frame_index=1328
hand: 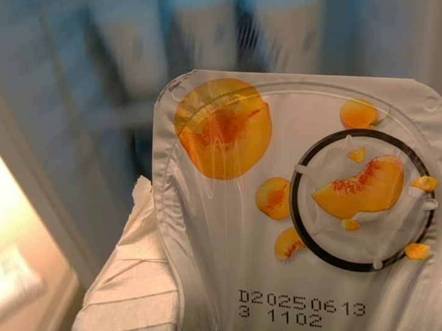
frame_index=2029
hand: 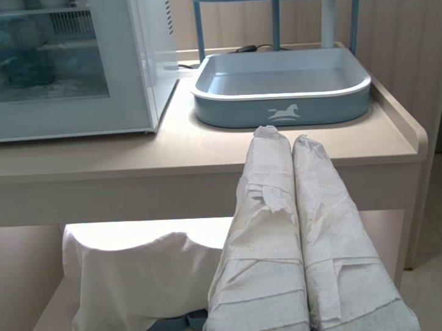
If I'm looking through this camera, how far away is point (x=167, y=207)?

The depth is 25.8 inches.

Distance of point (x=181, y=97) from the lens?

Looks like 34.9 inches.

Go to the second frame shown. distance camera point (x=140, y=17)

It's about 25.3 inches away.

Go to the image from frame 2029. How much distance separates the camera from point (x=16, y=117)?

28.0 inches, roughly.

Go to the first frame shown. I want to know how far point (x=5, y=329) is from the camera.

I'd estimate 19.1 inches.

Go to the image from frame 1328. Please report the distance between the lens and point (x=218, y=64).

I'd estimate 17.9 inches.

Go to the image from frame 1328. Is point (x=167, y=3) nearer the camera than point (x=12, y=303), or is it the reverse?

Point (x=167, y=3), by the look of it.

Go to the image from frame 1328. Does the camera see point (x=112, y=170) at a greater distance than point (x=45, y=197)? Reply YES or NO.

YES

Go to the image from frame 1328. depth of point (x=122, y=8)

It's about 17.0 inches away.

